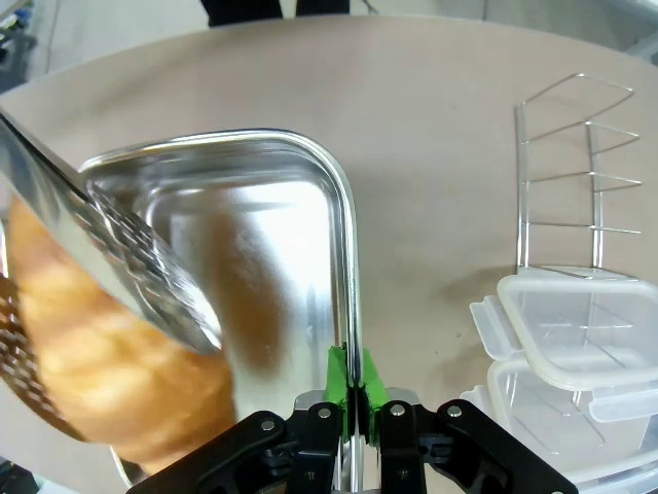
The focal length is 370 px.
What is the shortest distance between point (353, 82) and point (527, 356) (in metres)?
0.262

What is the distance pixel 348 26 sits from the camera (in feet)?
0.993

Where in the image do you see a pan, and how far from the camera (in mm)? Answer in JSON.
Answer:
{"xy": [257, 206], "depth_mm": 258}

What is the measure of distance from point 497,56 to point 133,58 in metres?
0.372

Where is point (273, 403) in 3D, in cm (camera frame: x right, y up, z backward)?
(-4.9, -12.9, -30.7)

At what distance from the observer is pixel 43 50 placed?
125.7 cm

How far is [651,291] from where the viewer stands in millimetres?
292

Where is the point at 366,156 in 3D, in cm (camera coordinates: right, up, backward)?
(3.2, 8.7, -31.5)

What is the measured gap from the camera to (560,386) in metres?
0.173

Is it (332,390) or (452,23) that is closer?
(332,390)

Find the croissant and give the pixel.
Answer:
[88,355]

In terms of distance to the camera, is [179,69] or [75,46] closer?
[179,69]

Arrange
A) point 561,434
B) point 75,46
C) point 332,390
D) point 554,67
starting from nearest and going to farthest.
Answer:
point 332,390, point 554,67, point 561,434, point 75,46

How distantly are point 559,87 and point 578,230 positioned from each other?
0.141 meters

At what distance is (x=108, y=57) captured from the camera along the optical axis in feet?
1.059

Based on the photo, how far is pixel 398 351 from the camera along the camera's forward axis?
32.9 centimetres

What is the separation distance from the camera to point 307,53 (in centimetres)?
30.9

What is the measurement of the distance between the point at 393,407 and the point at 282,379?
0.705 ft

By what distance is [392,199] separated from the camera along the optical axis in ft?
1.039
